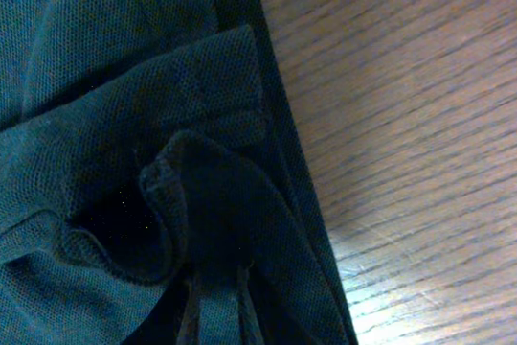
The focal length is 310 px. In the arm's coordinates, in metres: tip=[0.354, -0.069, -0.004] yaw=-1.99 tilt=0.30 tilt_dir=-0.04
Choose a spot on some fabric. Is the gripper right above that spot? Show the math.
Fabric: at (118, 223)
Spot straight below the gripper: (217, 277)
Error right in the picture ~ -0.033 m
Error up in the picture ~ 0.016 m
Picture right, in the arm's axes = (cos(yaw), sin(yaw)) = (cos(-1.99), sin(-1.99)) = (-0.407, -0.913)
Picture up, in the arm's axes = (-sin(yaw), cos(yaw)) = (0.913, -0.407)
Move = error right * picture right + error up * picture up = -0.033 * (-0.407, -0.913) + 0.016 * (0.913, -0.407) = (0.028, 0.024) m
New position = tip + move = (0.354, -0.069) + (0.028, 0.024) = (0.382, -0.045) m
Distance to move = sqrt(0.028**2 + 0.024**2) = 0.037 m
Lined up (within 0.02 m)? 0.037 >= 0.02, so no
